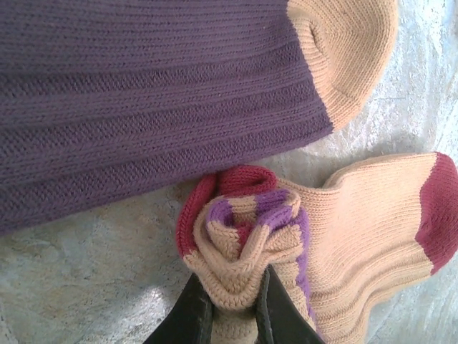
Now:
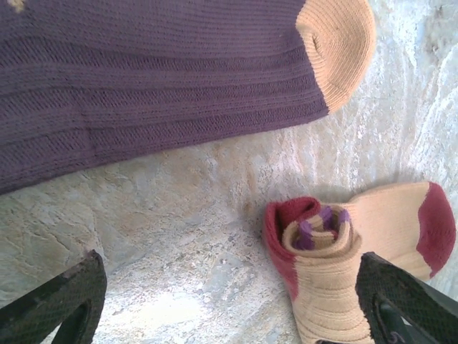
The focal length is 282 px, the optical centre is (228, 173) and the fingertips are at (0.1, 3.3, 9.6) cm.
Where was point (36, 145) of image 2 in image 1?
out of view
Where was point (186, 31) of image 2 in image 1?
[115, 31]
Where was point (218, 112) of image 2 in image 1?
[173, 146]
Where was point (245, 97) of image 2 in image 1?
[213, 119]
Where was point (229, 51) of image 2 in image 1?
[188, 55]
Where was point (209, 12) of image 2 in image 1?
[151, 0]
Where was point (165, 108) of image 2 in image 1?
[89, 150]
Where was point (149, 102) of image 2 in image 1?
[64, 143]
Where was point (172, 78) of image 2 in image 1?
[99, 104]
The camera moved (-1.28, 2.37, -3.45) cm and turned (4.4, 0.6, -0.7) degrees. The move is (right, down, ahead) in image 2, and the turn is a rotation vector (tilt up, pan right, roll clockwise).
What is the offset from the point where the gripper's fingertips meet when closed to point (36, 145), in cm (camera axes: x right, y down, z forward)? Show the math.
Same point in image 1: out of view, so can't triangulate
Depth by eye ≈ 8.5 cm
Right of the camera = (x - centre x) * depth / focal length = (36 - 228) * 8.5 / 282 = -5.8 cm
Down from the camera = (y - centre y) * depth / focal length = (145 - 173) * 8.5 / 282 = -0.8 cm
From the fingertips = (right, down, depth) - fingertips = (-5.8, -0.8, 8.5) - (0.1, 3.3, 9.6) = (-5.9, -4.1, -1.1) cm
Is that point where the fingertips would close? no
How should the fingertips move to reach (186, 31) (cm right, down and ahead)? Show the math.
Same point in image 1: (115, 31)
Lens distortion: small
With the camera's turn undone = (115, 31) rotated by (-4.4, -0.6, 0.7) degrees = (117, 55)
Parallax in x = 117 - 186 = -69 px
Pixels from centre = 117 - 228 = -111 px
Depth = (focal length * move right - pixels from centre * move ahead) / parallax = (282 * (-1.28) - (-111) * (-3.45)) / (-69) = (-360.96 - 382.95) / (-69) = -743.91 / (-69) = 10.8 cm
Right of the camera = (x - centre x) * depth / focal length = (186 - 228) * 10.8 / 282 = -1.6 cm
Down from the camera = (y - centre y) * depth / focal length = (31 - 173) * 10.8 / 282 = -5.4 cm
From the fingertips = (right, down, depth) - fingertips = (-1.6, -5.4, 10.8) - (0.1, 3.3, 9.6) = (-1.7, -8.7, 1.2) cm
Is that point where the fingertips would close? no
